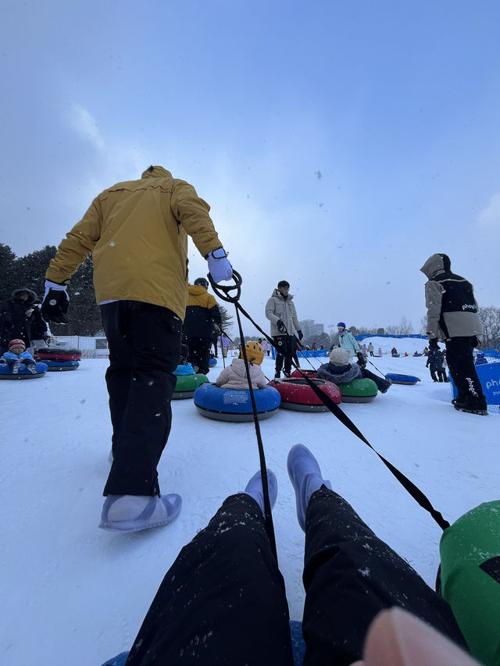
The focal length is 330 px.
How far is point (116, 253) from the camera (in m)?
1.37
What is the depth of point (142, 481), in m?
1.22
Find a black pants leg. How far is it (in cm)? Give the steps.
Pixel: (140, 391)
Endpoints: (135, 494), (143, 304)
Span in the image = sqrt((143 - 135)^2 + (494 - 304)^2) = 190 px
Actual span: about 77.6 cm
Depth = focal length * actual span / span in the image = 330 * 77.6 / 190 = 134.8 cm
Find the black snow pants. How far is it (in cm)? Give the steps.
Pixel: (253, 592)
Endpoints: (148, 613), (417, 575)
Span in the image = sqrt((417 - 148)^2 + (613 - 575)^2) = 272 px
Actual span: about 52.6 cm
Depth = focal length * actual span / span in the image = 330 * 52.6 / 272 = 63.8 cm
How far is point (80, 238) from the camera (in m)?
1.50
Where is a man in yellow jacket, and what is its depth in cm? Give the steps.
Pixel: (138, 322)
Endpoints: (135, 528), (151, 166)
Span in the image = sqrt((151 - 135)^2 + (528 - 166)^2) = 362 px
Actual span: about 150.4 cm
Depth = focal length * actual span / span in the image = 330 * 150.4 / 362 = 137.1 cm
